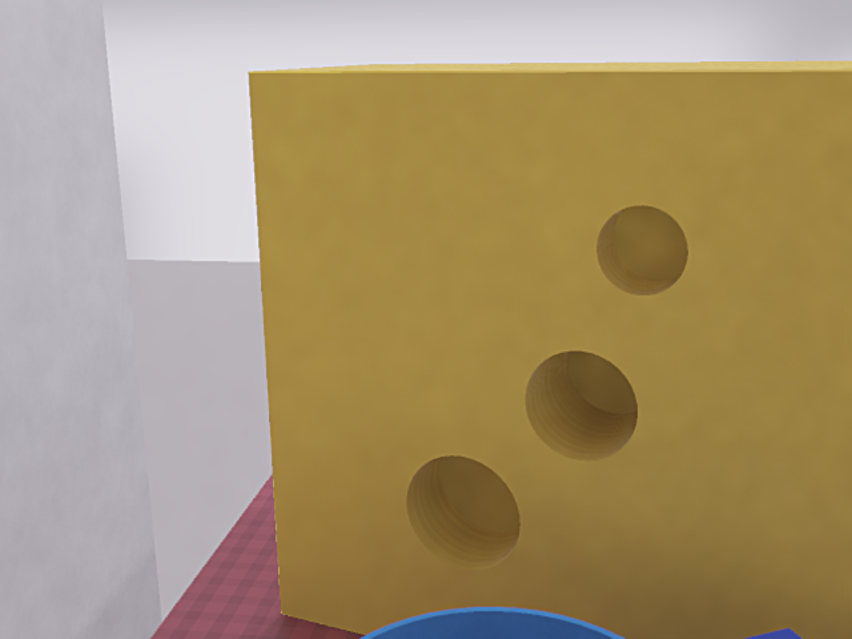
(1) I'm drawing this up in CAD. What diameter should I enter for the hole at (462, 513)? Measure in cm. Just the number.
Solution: 3.4
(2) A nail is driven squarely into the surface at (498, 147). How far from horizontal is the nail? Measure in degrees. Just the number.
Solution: 0
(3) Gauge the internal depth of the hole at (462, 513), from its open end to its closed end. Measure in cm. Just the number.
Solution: 2.4
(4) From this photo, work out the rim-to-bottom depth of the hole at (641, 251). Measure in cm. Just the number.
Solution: 1.6
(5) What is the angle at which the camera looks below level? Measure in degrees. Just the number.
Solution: 15
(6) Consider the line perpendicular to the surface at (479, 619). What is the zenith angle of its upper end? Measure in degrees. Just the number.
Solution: 89
